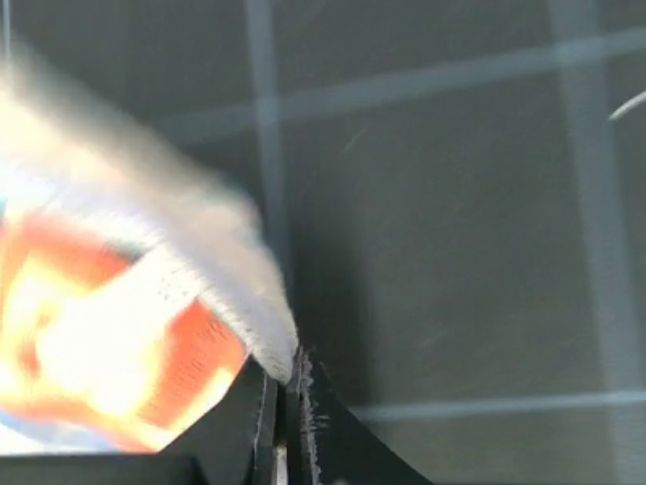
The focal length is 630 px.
How do the printed towel located at [52, 297] and the spot at [115, 66] compare, which is closer to the camera?

printed towel located at [52, 297]

The printed towel located at [52, 297] is how far from the spot at [234, 398] in centimeters? Leave out the unit.

8.2

Give the 3D distance separating the spot at [592, 294] and the spot at [467, 348]. (Unit: centimeters) Leave out the unit.

4.1

Can you tell how far the spot at [467, 348] is from the camera in centimeters? Leave out the unit.

20.1

The spot at [234, 398] is how far from the camera in centimeters? Leave out the unit.

10.6

What's the distance to the spot at [592, 294] from the camera position in centimeters? Leave out the unit.

19.5

Let me know the depth of the spot at [368, 158]. (Unit: centimeters) Leave out the unit.

21.8

